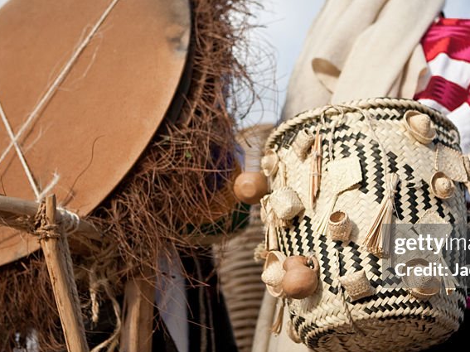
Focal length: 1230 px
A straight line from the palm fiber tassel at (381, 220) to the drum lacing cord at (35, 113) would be 0.67 m long.
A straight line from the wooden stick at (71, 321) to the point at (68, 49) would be 0.56 m long.
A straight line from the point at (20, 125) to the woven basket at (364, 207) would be 0.66 m long.
